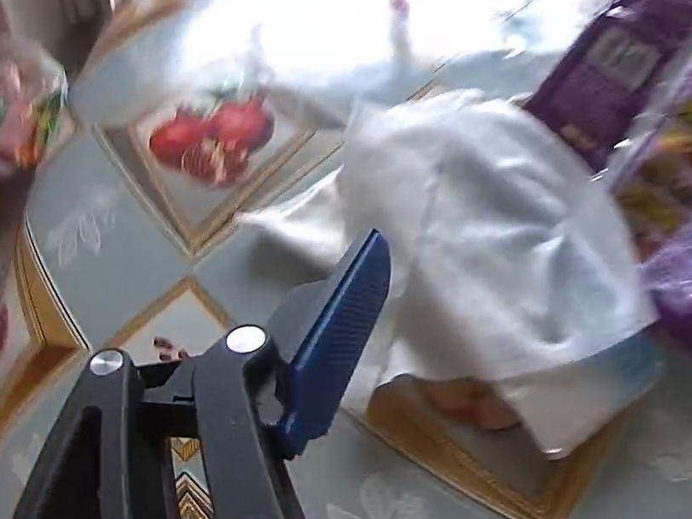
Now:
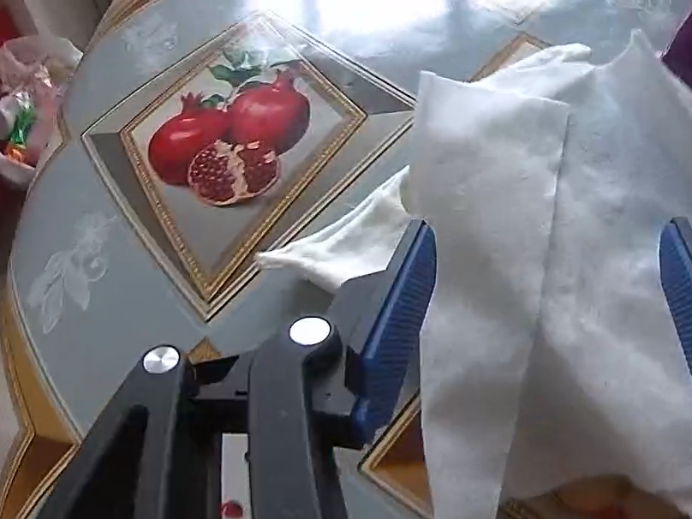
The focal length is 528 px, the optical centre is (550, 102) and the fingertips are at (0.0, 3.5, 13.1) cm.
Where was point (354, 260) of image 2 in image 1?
[300, 227]
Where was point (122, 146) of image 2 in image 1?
[128, 137]
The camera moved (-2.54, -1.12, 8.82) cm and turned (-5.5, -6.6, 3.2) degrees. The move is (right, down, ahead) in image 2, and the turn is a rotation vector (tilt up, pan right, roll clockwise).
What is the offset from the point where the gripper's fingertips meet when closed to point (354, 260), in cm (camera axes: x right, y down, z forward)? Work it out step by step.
In image 1: (300, 227)
Lens distortion: large, but it has little effect on this depth
Corrected for the turn = (300, 227) rotated by (5.5, 6.6, -3.2) degrees = (380, 181)
Shift in y = 181 - 260 = -79 px
Pixels from centre = 181 - 102 = 79 px
Depth = (focal length * move down - pixels from centre * move ahead) / shift = (528 * (-1.12) - 79 * 8.82) / (-79) = (-591.36 - 696.78) / (-79) = -1288.14 / (-79) = 16.3 cm
Right of the camera ≈ -6.6 cm
Down from the camera ≈ 5.3 cm
Offset = (right, down, depth) - fingertips = (-6.6, 5.3, 16.3) - (0.0, 3.5, 13.1) = (-6.6, 1.8, 3.2) cm
Between the fingers? no
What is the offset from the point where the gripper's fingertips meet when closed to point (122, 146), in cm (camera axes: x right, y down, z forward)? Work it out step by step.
In image 1: (128, 137)
Lens distortion: too large to triangulate
Depth ≈ 19.0 cm
Right of the camera ≈ -20.5 cm
Down from the camera ≈ 2.1 cm
Offset = (right, down, depth) - fingertips = (-20.5, 2.1, 19.0) - (0.0, 3.5, 13.1) = (-20.5, -1.4, 5.9) cm
Between the fingers? no
